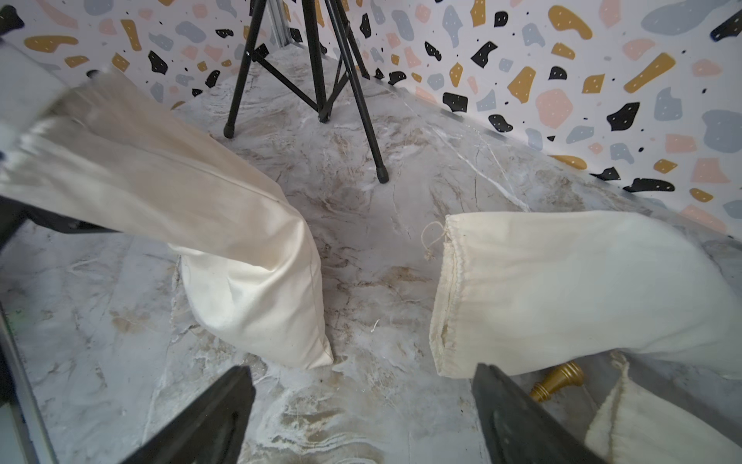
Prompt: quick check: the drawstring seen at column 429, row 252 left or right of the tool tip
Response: Hmm, right.

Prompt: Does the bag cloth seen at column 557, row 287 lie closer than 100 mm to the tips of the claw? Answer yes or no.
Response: no

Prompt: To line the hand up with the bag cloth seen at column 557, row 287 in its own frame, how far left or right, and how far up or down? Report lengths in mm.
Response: To center the bag cloth seen at column 557, row 287 on the tool axis, the gripper moves 199 mm to the right and 82 mm down.

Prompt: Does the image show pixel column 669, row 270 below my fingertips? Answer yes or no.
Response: No.

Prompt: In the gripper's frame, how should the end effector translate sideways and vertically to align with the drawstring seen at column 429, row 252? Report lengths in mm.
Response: It's 88 mm to the right and 102 mm down in the gripper's frame.

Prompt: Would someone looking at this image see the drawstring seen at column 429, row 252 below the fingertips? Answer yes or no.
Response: No.

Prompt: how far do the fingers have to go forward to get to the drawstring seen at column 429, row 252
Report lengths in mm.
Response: Approximately 255 mm.

